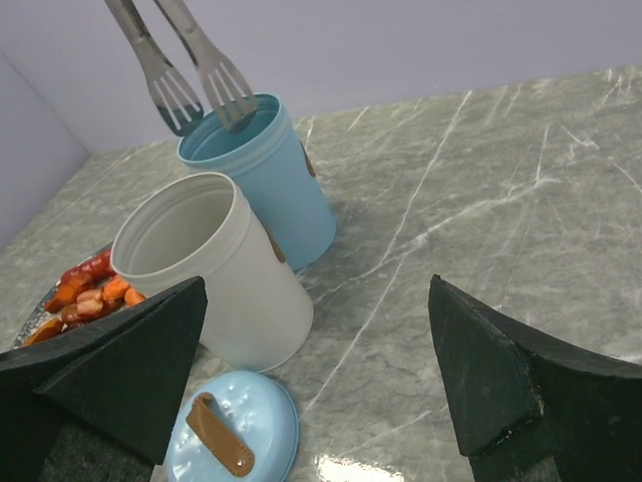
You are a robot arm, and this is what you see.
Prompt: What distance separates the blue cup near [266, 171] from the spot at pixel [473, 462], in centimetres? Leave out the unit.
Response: 28.4

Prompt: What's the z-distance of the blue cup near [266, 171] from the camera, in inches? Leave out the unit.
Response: 13.6

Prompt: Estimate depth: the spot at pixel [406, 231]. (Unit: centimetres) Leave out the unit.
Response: 41.4

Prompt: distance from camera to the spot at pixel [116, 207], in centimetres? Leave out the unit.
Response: 65.8

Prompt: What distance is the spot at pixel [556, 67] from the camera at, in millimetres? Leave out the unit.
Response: 496

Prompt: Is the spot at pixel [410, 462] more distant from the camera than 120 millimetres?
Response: yes

